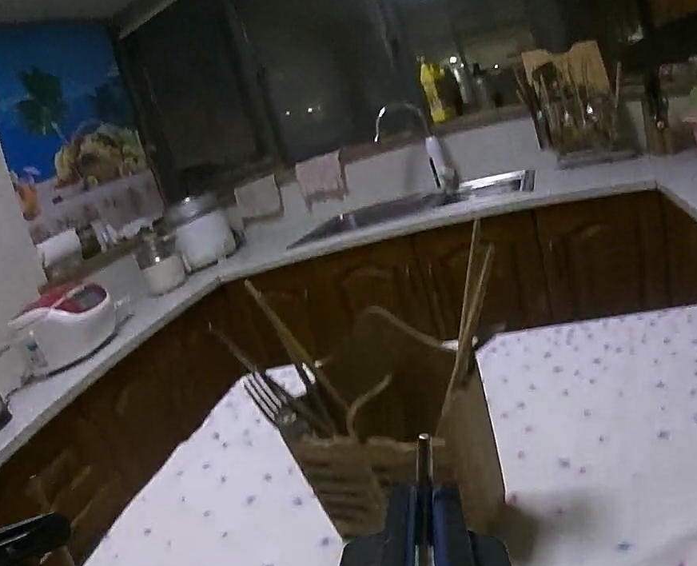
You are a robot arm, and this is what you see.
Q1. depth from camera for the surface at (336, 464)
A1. Depth: 35.2 centimetres.

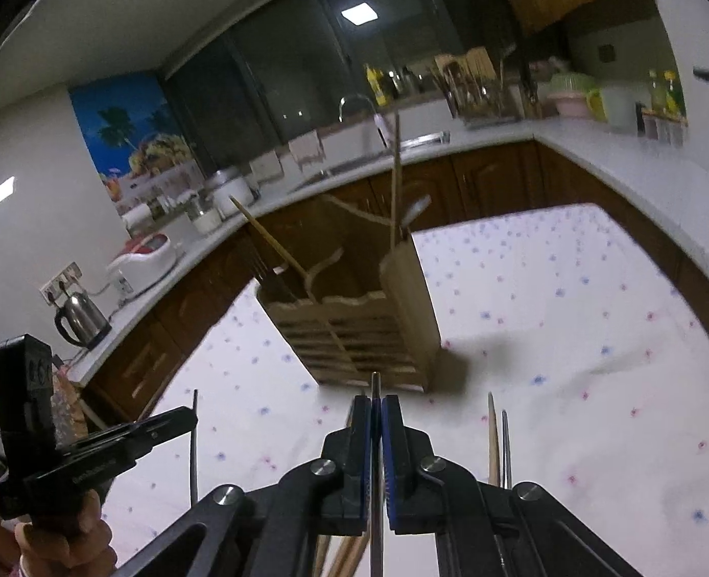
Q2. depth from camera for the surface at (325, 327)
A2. Depth: 28.8 centimetres.

